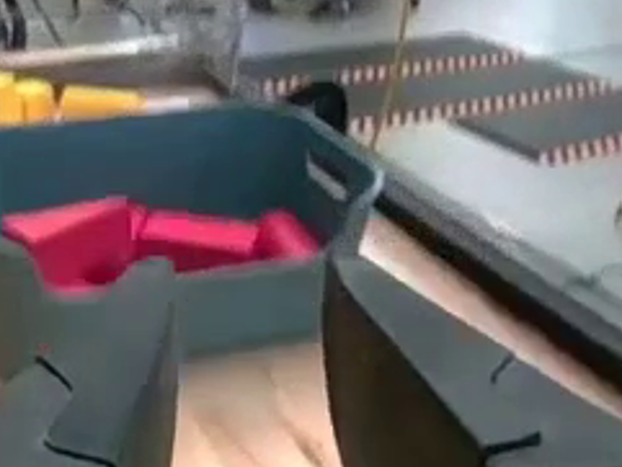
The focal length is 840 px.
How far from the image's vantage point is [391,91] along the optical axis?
3352mm

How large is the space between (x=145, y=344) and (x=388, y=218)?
18.38 inches

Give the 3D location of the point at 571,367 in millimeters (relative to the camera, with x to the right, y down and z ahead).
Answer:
(115, 60, 417)

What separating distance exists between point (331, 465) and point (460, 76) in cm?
366.0

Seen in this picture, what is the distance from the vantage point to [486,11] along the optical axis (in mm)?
4950

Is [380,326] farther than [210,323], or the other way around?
[210,323]

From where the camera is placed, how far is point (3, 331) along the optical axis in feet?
1.150

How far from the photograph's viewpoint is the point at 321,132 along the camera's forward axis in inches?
18.25

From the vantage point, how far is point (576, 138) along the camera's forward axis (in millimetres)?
3214

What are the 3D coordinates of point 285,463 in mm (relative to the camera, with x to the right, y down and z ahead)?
(-12, 89, 342)

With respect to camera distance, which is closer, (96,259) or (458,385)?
(458,385)

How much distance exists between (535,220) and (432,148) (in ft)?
1.880

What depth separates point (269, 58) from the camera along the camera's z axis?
3952 millimetres

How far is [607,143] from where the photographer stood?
3207 millimetres

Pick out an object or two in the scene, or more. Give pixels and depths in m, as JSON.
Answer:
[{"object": "red blocks", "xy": [148, 233], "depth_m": 0.433}]

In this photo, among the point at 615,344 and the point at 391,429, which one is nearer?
the point at 391,429

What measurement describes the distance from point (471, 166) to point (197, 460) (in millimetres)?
2672

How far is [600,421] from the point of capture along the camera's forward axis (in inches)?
2.82
